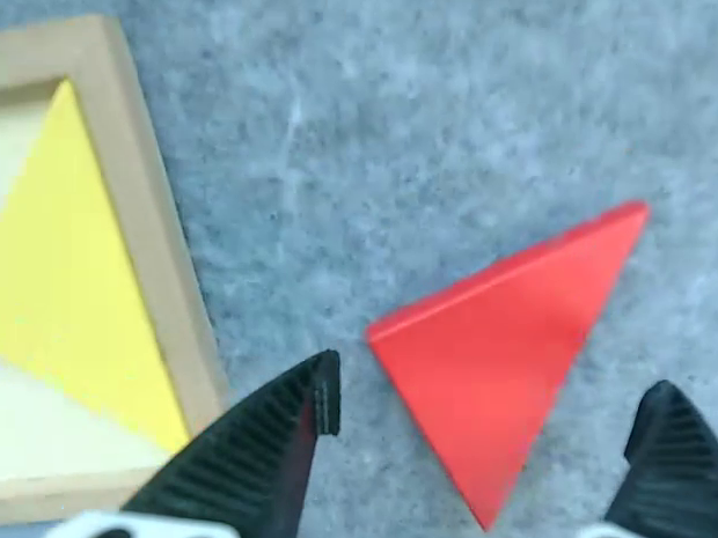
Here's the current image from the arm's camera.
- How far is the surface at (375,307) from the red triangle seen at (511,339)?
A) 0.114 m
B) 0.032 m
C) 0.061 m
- B)
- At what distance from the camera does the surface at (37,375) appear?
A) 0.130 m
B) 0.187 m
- A)
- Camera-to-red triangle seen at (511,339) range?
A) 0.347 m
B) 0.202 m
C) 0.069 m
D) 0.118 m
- D)
